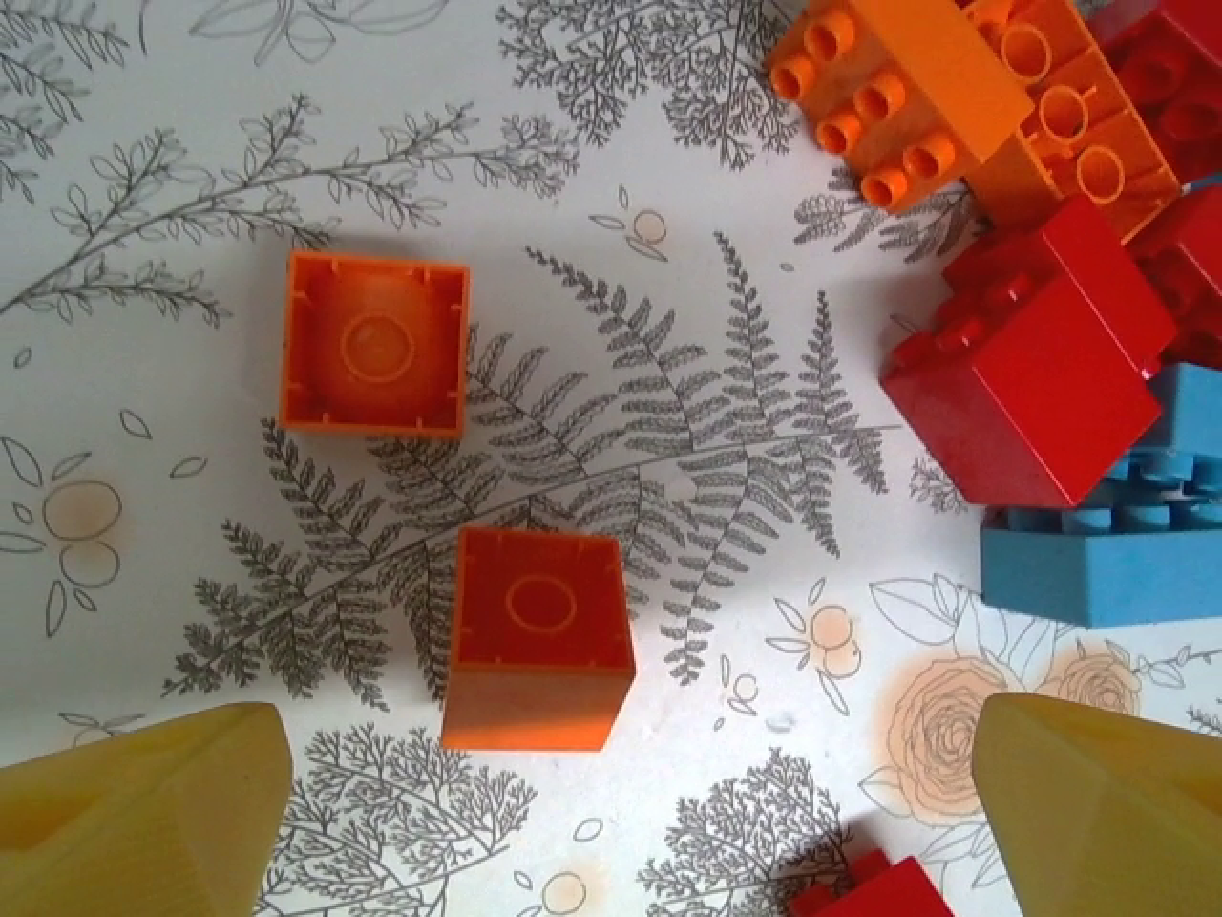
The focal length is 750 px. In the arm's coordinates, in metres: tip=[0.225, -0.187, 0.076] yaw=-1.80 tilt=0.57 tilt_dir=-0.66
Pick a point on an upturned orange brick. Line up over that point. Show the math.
Upturned orange brick: pixel (541, 635)
Going straight down, the gripper lands at: (579, 674)
Gap right in the image ≈ -0.005 m
Gap up in the image ≈ 0.006 m
Image right, in the arm's axes = (cos(yaw), sin(yaw)) = (cos(-1.80), sin(-1.80)) = (-0.227, -0.974)
Image up, in the arm's axes = (-sin(yaw), cos(yaw)) = (0.974, -0.227)
Move = gap right · image right + gap up · image up = -0.005 · (-0.227, -0.974) + 0.006 · (0.974, -0.227) = (0.007, 0.004) m
Goal = tip + move = (0.225, -0.187) + (0.007, 0.004) = (0.232, -0.183) m
Distance to move = √(0.007² + 0.004²) = 0.008 m
Lined up before the move (within 0.02 m)? 0.008 < 0.02, so yes
